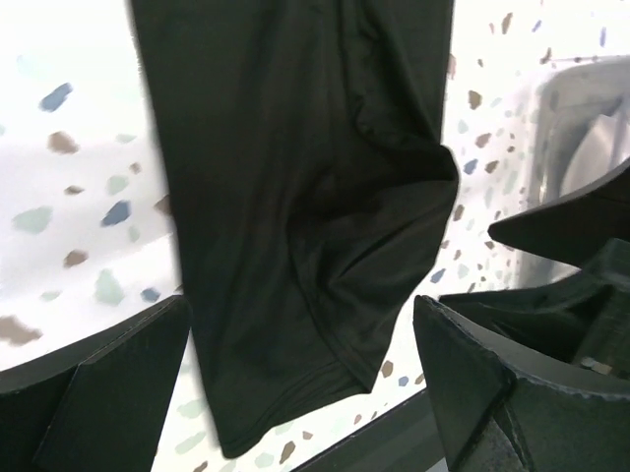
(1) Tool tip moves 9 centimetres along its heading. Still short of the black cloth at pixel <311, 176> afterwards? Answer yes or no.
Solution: yes
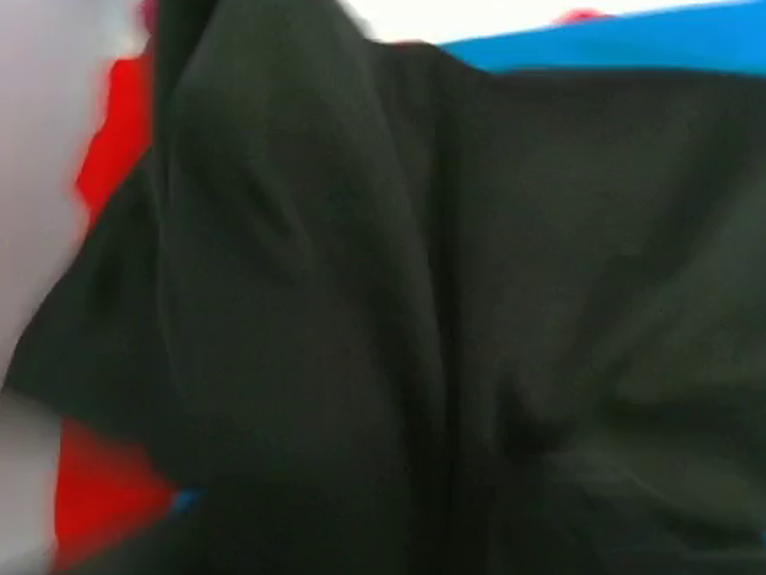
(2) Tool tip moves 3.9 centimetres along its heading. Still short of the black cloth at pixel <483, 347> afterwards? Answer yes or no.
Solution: no
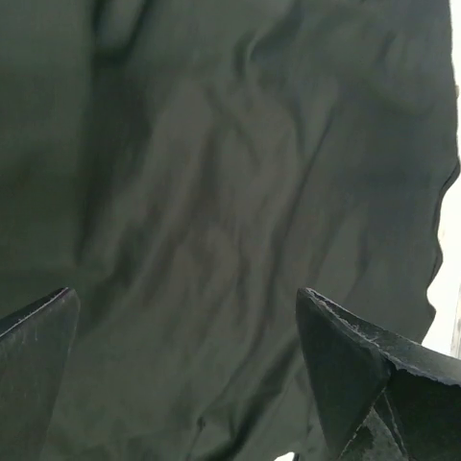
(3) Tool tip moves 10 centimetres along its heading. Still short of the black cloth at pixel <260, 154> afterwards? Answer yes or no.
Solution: yes
